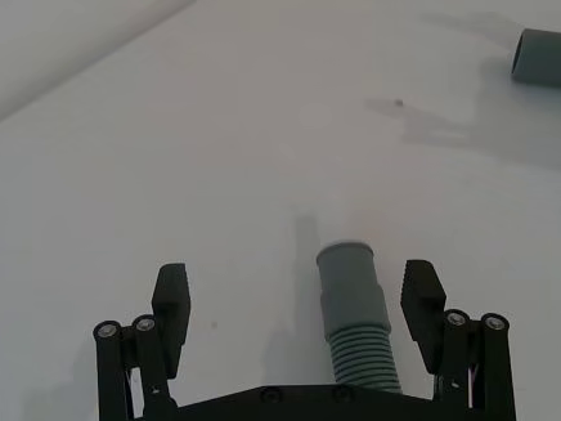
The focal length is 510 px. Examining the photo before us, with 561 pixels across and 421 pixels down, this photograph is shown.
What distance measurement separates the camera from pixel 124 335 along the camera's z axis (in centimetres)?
14.5

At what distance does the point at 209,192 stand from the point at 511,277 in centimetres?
16.1

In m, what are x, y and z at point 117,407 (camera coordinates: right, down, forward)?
(-0.040, 0.049, 0.124)

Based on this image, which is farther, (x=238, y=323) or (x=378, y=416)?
(x=238, y=323)

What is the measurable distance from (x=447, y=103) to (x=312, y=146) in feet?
0.298

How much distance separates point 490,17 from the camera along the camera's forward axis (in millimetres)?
363

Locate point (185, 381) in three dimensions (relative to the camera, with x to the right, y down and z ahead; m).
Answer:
(-0.042, 0.075, 0.220)

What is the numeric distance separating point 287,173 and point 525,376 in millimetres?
153

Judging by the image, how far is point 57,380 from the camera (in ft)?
0.752

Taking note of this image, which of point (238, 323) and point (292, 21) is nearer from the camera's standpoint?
point (238, 323)

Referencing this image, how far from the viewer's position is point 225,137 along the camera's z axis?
303mm

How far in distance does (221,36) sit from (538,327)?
265 mm

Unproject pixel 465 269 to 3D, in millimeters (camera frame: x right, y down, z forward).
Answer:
(90, 29, 245)

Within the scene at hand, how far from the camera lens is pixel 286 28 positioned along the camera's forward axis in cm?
35.2

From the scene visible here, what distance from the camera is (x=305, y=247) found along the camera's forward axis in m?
0.257

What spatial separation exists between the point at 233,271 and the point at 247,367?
0.049m

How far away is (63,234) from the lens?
10.73 inches

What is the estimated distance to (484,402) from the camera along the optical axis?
121mm

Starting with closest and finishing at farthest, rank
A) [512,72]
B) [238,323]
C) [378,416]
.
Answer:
[378,416] < [238,323] < [512,72]

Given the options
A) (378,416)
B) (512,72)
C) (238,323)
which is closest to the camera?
(378,416)

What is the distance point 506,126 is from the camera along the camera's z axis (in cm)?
30.1

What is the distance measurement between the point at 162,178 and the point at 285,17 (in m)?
0.154
